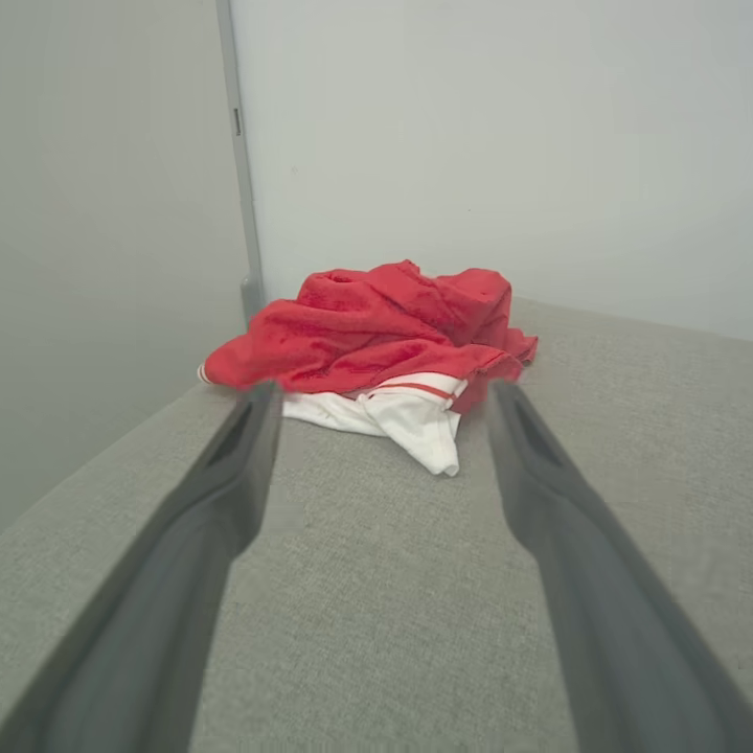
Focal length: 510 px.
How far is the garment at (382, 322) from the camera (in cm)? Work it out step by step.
Real size ~ 12.2 cm
Endpoints: (341, 430), (406, 261)
Size in the image = sqrt((406 - 341)**2 + (430 - 261)**2) = 181 px
Distance = focal length * real size / size in the image = 510 * 12.2 / 181 = 34.4 cm
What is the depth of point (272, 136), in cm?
83.1
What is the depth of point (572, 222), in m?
0.68
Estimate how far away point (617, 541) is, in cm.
6.8
